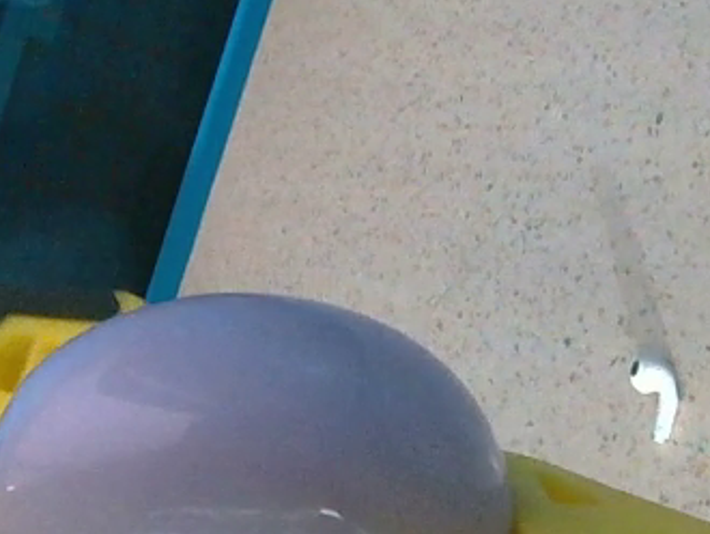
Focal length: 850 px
Prompt: Tell me if the spot at pixel column 642, row 89 is farther away than the spot at pixel column 261, row 121. Return a boolean.
Response: false

Prompt: Tell me if the spot at pixel column 252, row 485 is farther away than the spot at pixel column 652, row 291. Return a boolean.
Response: false

Prompt: Tell me if the spot at pixel column 506, row 50 is farther away than the spot at pixel column 323, row 244. Return a boolean.
Response: false

Prompt: Camera distance of the spot at pixel column 177, row 255? Answer in a sentence.
Response: It's roughly 74.9 cm from the lens.

